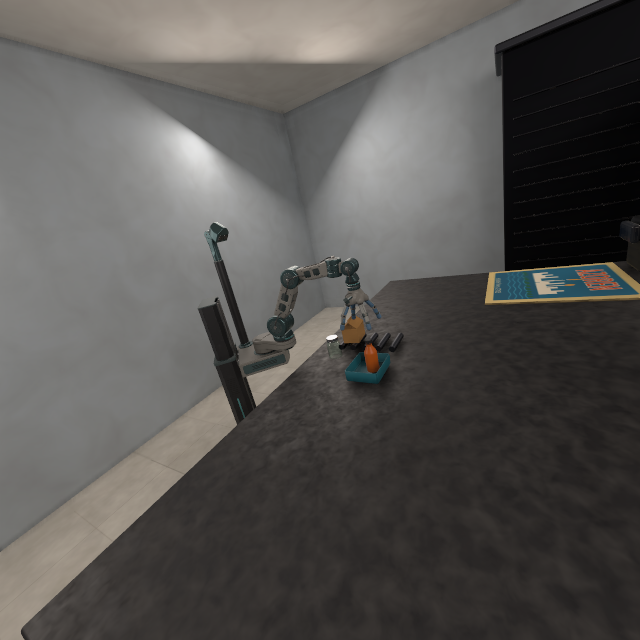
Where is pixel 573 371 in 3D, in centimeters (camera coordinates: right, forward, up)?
(89.1, 104.9, -18.1)

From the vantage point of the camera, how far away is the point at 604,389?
3.079 feet

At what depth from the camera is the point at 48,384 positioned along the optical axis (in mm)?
2076

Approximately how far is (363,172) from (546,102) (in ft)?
6.836

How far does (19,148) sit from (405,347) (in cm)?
276.0

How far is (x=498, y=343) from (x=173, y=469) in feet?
7.631

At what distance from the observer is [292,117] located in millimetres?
4284

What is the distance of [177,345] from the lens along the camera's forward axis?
9.494 feet

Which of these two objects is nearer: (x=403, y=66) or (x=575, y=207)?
(x=575, y=207)

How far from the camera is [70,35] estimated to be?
6.616 feet

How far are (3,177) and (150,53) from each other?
4.812 feet

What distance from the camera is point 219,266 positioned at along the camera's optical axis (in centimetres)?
165.7

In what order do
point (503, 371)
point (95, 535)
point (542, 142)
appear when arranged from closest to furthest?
point (503, 371) → point (95, 535) → point (542, 142)

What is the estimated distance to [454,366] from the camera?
1237 millimetres

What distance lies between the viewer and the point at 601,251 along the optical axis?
2663 mm

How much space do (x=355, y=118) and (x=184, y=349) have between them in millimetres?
3557

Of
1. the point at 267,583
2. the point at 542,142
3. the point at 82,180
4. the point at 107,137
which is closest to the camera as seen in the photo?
the point at 267,583

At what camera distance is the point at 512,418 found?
2.982 feet

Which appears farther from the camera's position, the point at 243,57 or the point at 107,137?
the point at 243,57

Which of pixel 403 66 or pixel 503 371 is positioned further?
pixel 403 66

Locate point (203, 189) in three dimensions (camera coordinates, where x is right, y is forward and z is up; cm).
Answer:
(-123.6, 316.7, 138.4)

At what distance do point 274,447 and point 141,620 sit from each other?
49.0 cm

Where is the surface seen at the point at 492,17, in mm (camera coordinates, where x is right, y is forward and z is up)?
(1705, 2951, 2990)
